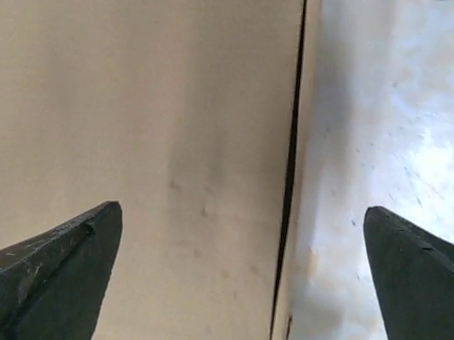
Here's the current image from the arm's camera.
- Looking down the gripper's axis, how far ahead of the tips is the box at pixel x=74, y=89 (centimetres)? Number only.
= 6.8
- Looking at the gripper, is the box off to its left or its right?
= left
